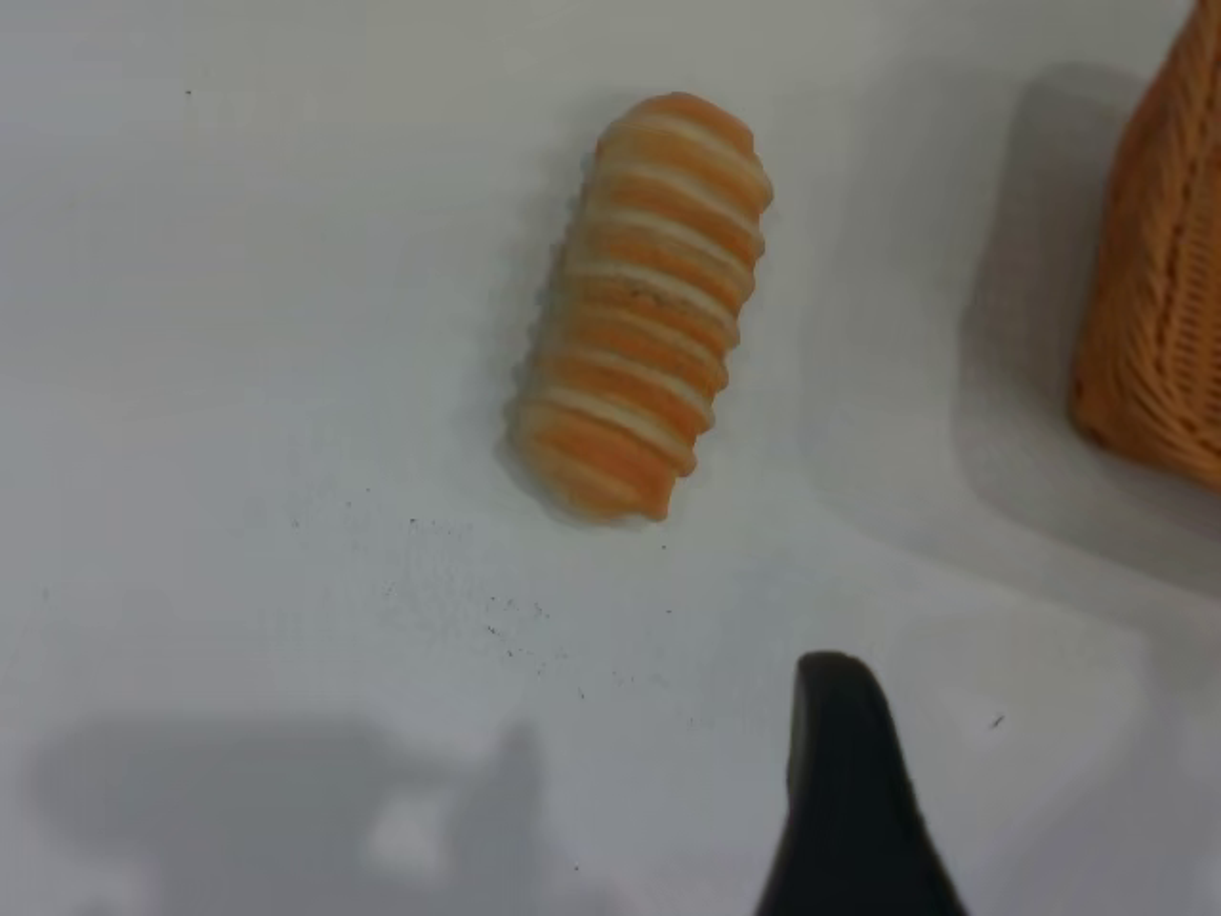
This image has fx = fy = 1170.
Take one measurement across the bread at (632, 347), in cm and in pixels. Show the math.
Physical size: about 13.3 cm
Endpoints: (583, 515), (705, 99)
Apparent size = sqrt((705 - 583)^2 + (515 - 99)^2) = 434 px
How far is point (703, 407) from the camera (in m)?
0.331
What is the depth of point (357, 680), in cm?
31.9
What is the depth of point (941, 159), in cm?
40.3
